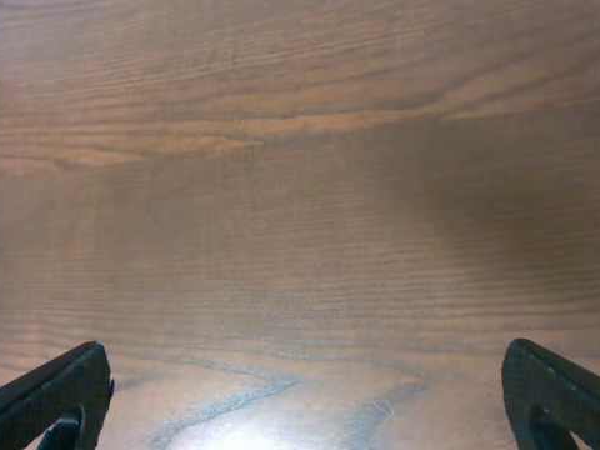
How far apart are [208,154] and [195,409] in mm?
196

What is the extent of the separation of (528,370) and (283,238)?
0.23 meters

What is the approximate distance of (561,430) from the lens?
0.07 m

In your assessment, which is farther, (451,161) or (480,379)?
(451,161)

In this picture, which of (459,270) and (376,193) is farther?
(376,193)

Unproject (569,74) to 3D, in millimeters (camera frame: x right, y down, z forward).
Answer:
(189, -105, 281)

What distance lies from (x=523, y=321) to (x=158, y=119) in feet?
1.07

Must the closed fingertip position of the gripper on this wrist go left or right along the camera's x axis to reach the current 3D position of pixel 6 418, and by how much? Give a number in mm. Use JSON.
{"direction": "left", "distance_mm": 48}

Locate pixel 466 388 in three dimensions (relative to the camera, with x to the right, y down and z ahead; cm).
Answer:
(10.1, 9.9, 24.4)

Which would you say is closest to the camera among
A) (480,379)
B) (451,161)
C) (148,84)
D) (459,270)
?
(480,379)

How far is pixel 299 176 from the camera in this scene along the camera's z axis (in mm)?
311

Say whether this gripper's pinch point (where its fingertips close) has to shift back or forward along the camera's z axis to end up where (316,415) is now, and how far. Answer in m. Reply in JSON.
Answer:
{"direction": "forward", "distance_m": 0.166}

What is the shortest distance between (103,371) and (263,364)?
0.641 ft

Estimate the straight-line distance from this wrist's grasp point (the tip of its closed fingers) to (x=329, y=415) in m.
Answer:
0.19

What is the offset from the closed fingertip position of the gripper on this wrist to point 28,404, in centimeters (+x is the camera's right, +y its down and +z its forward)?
(-4.7, -0.3, -2.5)

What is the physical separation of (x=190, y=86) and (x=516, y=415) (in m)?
0.35

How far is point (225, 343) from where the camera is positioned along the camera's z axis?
0.950 ft

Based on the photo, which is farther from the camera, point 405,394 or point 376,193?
point 376,193

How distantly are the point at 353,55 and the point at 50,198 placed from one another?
0.30m

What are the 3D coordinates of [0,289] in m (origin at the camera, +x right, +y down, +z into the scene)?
(-0.264, 0.057, 0.354)

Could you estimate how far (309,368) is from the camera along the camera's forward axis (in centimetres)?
27.0

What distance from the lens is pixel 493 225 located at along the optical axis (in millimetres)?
266

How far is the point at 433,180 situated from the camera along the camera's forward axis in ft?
0.93

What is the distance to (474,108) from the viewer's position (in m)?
0.29

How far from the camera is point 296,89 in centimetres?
33.4

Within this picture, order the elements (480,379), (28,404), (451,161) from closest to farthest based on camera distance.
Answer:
1. (28,404)
2. (480,379)
3. (451,161)

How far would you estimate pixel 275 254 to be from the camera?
29.9cm
